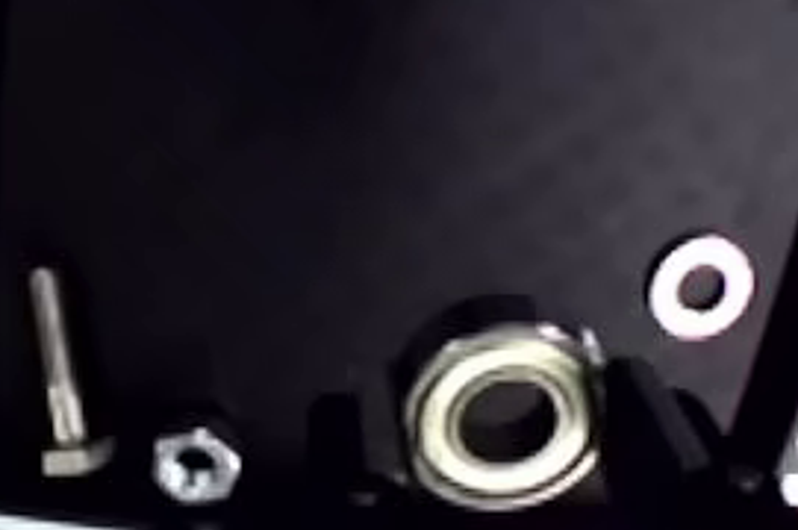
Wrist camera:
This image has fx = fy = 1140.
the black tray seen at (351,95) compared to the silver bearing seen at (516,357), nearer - The silver bearing.
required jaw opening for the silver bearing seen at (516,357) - 3.1 centimetres.
